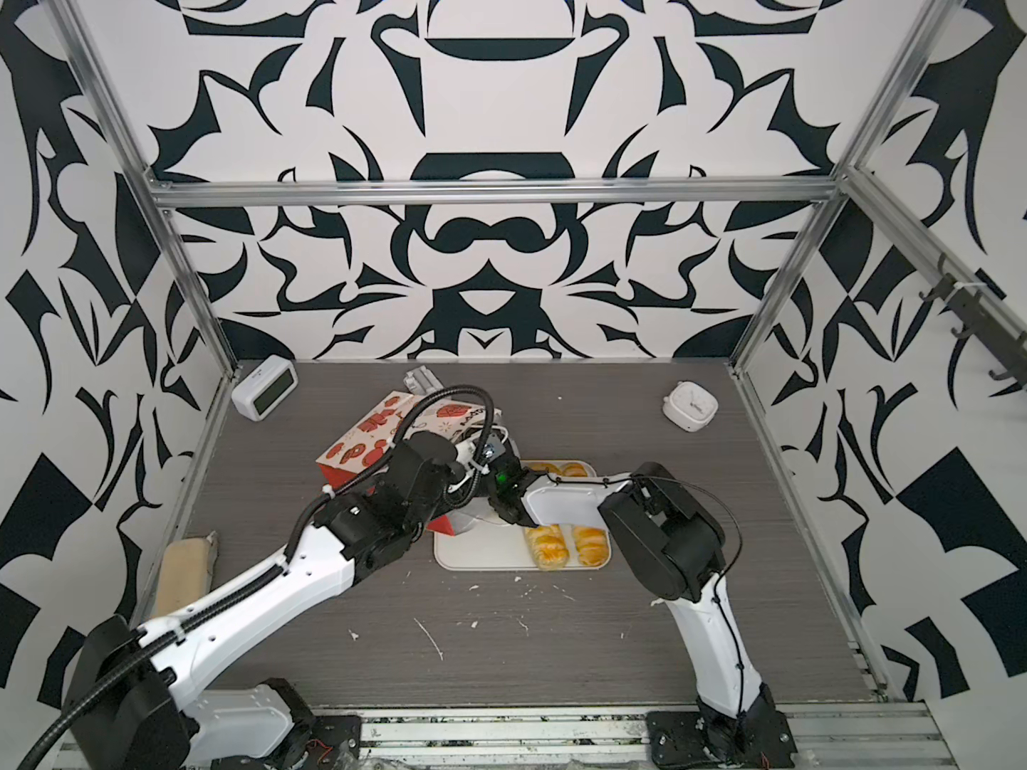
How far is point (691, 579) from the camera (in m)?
0.563
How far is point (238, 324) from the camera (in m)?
1.208
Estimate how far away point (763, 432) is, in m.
1.164
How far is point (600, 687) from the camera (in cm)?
80.4
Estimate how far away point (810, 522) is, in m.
1.030
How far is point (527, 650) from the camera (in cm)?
84.4
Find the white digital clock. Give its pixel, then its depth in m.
(266, 385), 1.089 m
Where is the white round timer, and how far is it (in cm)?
(690, 405), 111.0 cm
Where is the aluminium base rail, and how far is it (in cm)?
(531, 763), 74.0 cm
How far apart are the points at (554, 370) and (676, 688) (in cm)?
69.9
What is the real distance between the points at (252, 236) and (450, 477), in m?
0.718
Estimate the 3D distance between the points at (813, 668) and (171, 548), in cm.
103.3
